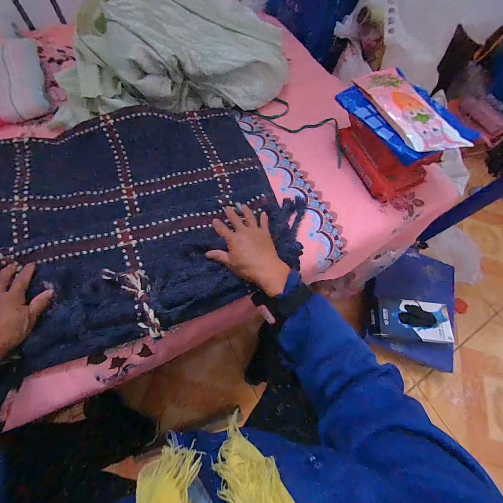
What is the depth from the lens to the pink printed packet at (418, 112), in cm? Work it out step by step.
Edges: (354, 80), (473, 145)
True size parallel to the image plane ≈ 26.8 cm
Size in the image = √((473 - 354)² + (145 - 80)²) = 136 px
Focal length ≈ 240 px
Depth = focal length × true size / size in the image = 240 × 26.8 / 136 = 47.3 cm
